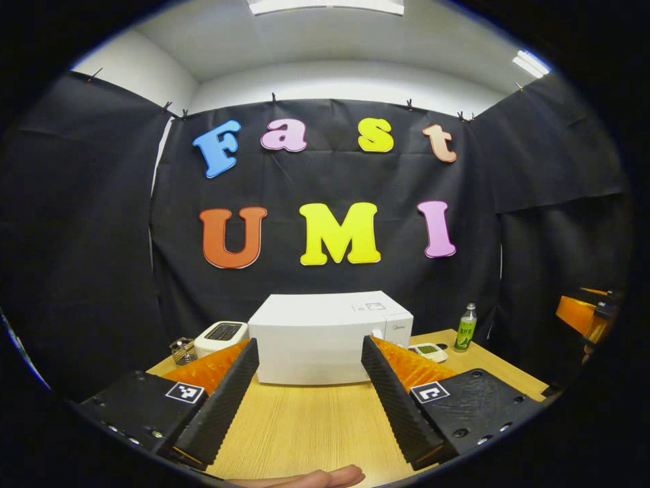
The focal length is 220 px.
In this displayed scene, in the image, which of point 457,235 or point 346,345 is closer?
point 346,345

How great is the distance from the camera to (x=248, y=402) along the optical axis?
13.58 inches

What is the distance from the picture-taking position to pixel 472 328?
528 mm

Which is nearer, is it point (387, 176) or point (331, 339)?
point (331, 339)

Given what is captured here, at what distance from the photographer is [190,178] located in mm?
814

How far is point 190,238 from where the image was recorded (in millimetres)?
796

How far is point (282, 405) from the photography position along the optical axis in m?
0.346

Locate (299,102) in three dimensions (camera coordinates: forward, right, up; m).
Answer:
(0.901, -0.121, 0.839)

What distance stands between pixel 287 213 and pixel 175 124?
0.893 meters

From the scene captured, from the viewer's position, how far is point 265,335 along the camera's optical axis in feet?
1.393

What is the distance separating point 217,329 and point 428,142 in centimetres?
129.4

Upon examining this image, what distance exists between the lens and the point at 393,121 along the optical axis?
93.2cm

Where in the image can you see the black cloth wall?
[87,238]

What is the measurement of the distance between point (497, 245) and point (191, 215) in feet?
4.881

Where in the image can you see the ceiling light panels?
[326, 0]

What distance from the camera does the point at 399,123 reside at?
93.5 centimetres

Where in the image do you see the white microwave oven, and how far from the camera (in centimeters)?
[323,339], 43.1 centimeters

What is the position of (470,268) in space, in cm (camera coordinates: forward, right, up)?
(88.1, 71.1, -12.9)

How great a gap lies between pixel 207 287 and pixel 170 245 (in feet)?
0.880

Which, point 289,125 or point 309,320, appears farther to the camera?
point 289,125
